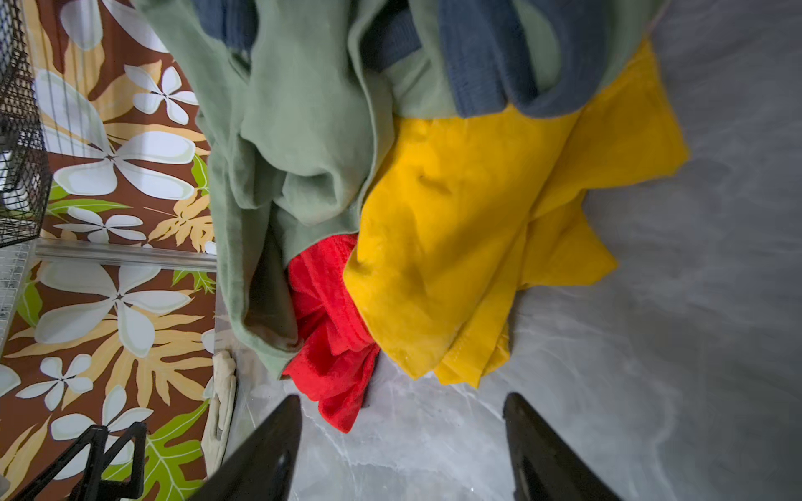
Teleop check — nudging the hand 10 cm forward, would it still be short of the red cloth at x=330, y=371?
No.
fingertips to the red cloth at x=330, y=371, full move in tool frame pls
In the end effector's frame, the offset from the fingertips to the red cloth at x=330, y=371 is 4.7 cm left, 7.4 cm down and 7.9 cm forward.
